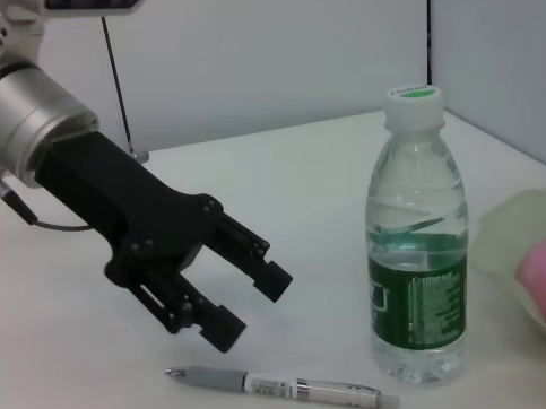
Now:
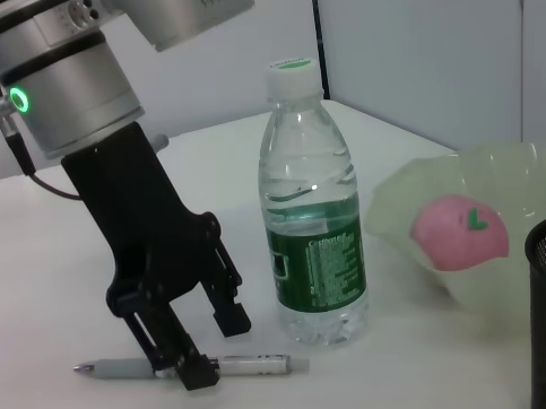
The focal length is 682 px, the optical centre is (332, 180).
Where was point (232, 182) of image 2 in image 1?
[330, 188]
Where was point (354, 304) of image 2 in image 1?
[452, 345]
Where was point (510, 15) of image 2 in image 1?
out of view
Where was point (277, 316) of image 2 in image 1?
[369, 344]
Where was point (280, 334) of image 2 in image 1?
[371, 363]
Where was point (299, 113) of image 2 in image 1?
[416, 144]
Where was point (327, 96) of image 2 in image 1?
hidden
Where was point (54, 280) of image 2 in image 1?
hidden
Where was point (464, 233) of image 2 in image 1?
out of view
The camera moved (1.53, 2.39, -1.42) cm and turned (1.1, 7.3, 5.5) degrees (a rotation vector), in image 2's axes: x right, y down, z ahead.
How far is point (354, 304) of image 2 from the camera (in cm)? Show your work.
Match in image 1: (452, 345)
Lens distortion: small
Corrected for the turn = (452, 345) rotated by (-1.1, -7.3, -5.5) degrees = (380, 348)
Disparity in y = 348 - 304 = 44 px
Pixels from centre = 348 - 180 = 168 px
Depth = (focal length * move down - pixels from centre * move ahead) / disparity = (682 * 2.39 - 168 * (-1.42)) / 44 = (1629.98 - (-238.56)) / 44 = 1868.54 / 44 = 42.5 cm
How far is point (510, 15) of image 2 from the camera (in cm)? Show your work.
Match in image 1: out of view, so can't triangulate
Depth ~ 60.4 cm
